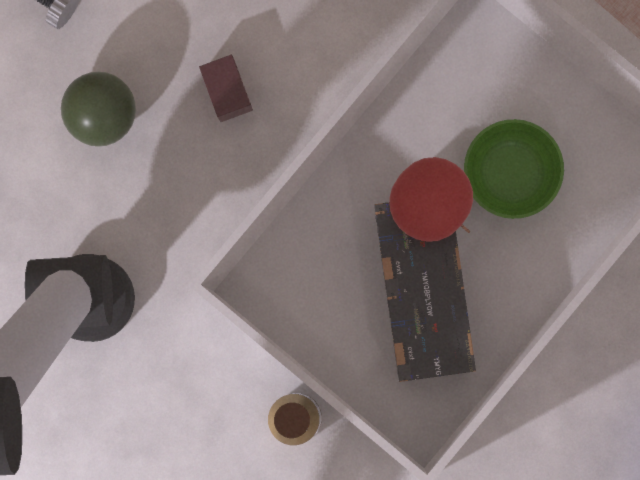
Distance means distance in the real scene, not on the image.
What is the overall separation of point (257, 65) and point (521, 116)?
24.4cm

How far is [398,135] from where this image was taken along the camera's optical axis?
1.653 metres

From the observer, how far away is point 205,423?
1643 millimetres

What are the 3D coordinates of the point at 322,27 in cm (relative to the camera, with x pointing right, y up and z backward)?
(0.2, 19.3, -166.6)

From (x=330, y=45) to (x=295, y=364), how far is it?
315 mm

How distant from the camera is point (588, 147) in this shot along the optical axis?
1646mm

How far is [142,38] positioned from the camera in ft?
5.484

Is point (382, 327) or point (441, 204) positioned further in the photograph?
point (382, 327)

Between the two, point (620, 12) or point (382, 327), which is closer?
point (382, 327)

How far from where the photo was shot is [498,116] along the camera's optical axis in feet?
5.418

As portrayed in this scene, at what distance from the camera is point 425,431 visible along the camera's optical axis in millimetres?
1632

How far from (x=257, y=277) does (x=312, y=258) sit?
0.172 ft

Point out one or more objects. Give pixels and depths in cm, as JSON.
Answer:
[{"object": "block", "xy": [226, 88], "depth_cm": 163.0}, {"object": "box", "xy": [424, 302], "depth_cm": 158.1}]

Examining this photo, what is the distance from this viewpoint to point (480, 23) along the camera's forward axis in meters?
1.658

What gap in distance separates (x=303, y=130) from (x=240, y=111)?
2.40 inches

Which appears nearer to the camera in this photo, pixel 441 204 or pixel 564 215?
pixel 441 204

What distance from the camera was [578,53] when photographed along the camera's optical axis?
1605mm

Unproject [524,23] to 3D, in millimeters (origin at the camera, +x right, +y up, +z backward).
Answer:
(185, 196, -1657)
